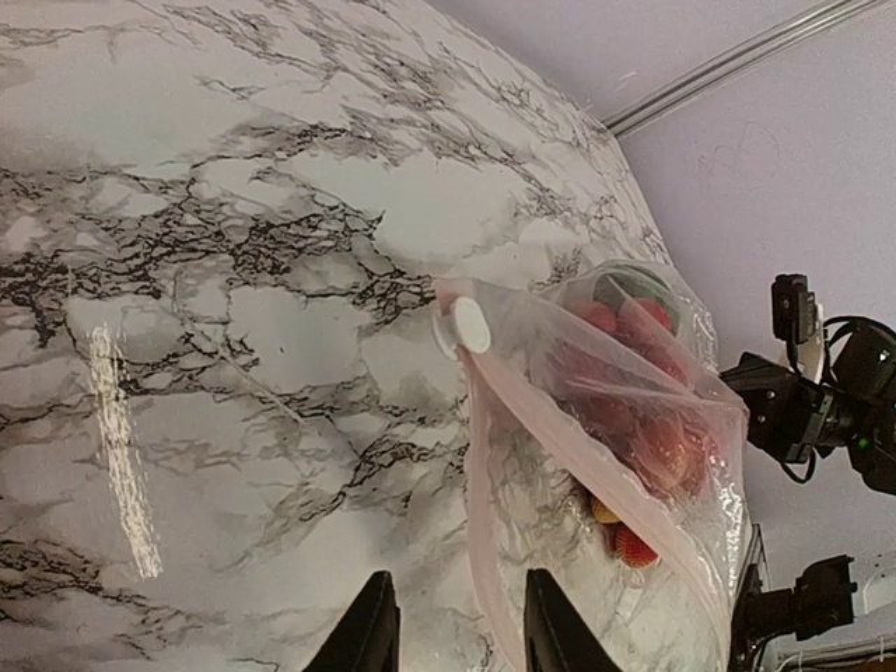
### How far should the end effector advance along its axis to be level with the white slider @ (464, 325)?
0.051 meters from the fingertips.

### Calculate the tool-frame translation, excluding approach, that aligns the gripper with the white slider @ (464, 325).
Move the gripper 0.001 meters right and 0.041 meters up.

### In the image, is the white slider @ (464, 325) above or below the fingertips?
In the image, the white slider @ (464, 325) is above the fingertips.

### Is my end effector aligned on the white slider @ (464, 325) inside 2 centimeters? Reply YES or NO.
NO

